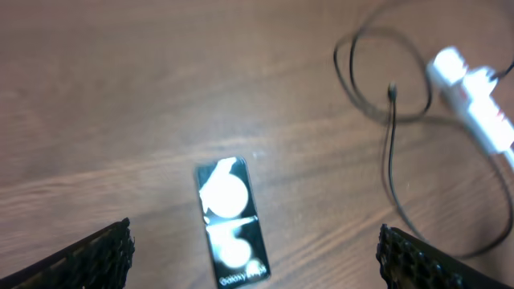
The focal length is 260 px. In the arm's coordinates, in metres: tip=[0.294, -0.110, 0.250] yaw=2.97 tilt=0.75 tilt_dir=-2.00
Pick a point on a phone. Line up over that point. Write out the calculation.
Phone: pixel (230, 217)
Spot straight below the gripper: (209, 221)
Error right in the picture ≈ 0.029 m
Error up in the picture ≈ 0.005 m
Picture right, in the arm's axes = (cos(yaw), sin(yaw)) = (cos(2.97), sin(2.97)) = (-0.985, 0.171)
Picture up, in the arm's axes = (-sin(yaw), cos(yaw)) = (-0.171, -0.985)
Move = error right × picture right + error up × picture up = 0.029 × (-0.985, 0.171) + 0.005 × (-0.171, -0.985) = (-0.029, 0.000) m
Goal = tip + move = (0.294, -0.110) + (-0.029, 0.000) = (0.265, -0.110) m
Distance to move = √((-0.029)² + 0.000²) = 0.029 m
Lined up already (within 0.02 m)? 0.029 ≥ 0.02, so no
